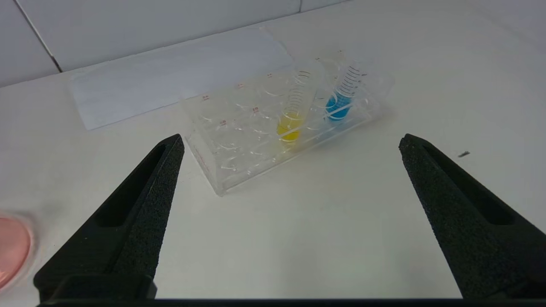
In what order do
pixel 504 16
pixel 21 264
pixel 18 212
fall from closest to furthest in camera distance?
1. pixel 21 264
2. pixel 18 212
3. pixel 504 16

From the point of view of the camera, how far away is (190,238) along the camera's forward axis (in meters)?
0.270

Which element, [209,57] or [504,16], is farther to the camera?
[504,16]

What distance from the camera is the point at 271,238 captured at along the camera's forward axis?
0.281 metres

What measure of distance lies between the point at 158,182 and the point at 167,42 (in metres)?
0.390

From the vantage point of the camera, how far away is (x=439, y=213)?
3.59 inches

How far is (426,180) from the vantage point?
0.100m

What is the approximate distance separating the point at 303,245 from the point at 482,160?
0.952 ft

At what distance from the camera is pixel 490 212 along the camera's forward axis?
7.8 centimetres

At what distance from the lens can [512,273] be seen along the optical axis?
63mm

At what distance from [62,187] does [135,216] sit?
0.888 feet

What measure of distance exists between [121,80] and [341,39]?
36.2 cm

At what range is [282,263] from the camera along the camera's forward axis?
269 mm

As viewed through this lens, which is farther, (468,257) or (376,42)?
(376,42)

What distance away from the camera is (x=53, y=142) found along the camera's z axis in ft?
1.004

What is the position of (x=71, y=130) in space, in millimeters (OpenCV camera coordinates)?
(-231, -25, 317)

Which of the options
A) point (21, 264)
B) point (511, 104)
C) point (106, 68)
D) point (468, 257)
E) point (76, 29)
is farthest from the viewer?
point (511, 104)

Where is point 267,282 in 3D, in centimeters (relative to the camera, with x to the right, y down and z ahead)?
(-0.2, 12.4, 25.8)

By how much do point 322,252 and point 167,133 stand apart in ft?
0.729

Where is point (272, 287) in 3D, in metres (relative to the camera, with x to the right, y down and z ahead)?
(0.002, 0.127, 0.256)

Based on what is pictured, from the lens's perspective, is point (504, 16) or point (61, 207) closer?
point (61, 207)

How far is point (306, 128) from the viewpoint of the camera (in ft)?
1.134

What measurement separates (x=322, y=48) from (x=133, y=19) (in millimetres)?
289
